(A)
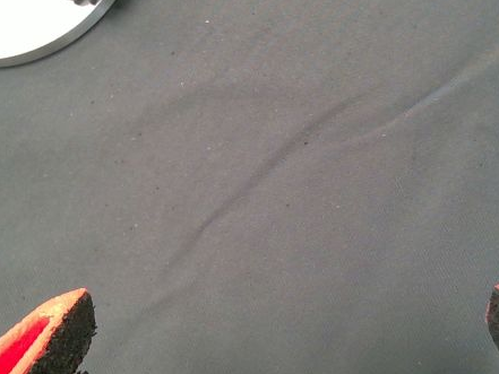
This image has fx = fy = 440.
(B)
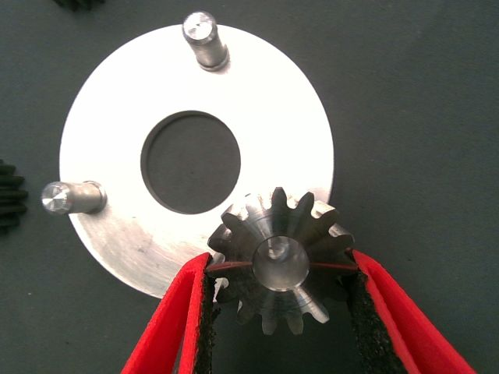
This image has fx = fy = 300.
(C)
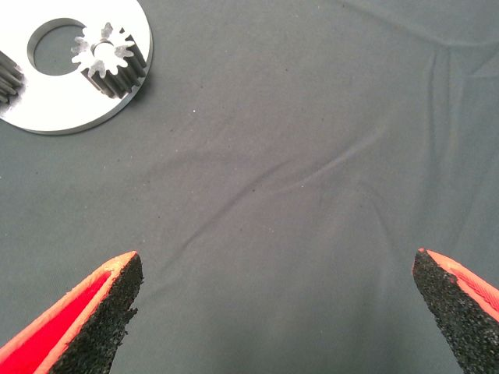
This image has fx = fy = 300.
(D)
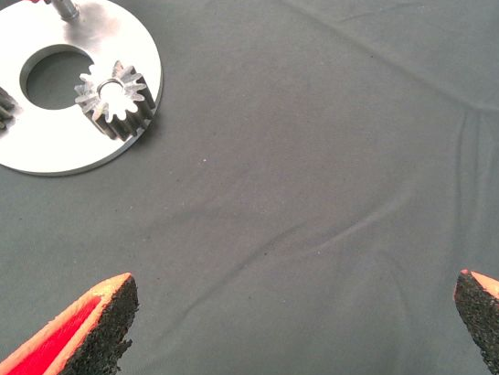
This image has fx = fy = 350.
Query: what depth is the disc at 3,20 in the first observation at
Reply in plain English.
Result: Approximately 20.1 centimeters.
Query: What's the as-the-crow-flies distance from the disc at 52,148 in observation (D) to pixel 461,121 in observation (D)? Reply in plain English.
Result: About 27.8 centimeters, straight-line.
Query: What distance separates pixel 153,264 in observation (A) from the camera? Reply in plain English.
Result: Depth: 18.3 centimeters.
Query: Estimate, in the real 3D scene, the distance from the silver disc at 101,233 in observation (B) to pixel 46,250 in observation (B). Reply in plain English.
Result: I'd say 3.7 centimeters.
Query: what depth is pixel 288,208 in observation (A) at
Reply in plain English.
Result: About 18.4 centimeters.
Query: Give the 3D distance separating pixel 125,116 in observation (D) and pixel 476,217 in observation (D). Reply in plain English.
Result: Straight line: 23.2 centimeters.
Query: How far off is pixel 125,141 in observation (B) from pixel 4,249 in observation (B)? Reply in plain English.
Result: I get 9.1 centimeters.
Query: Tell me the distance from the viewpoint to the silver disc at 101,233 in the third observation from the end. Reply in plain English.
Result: The camera is 14.6 centimeters from the silver disc at 101,233 in the third observation from the end.
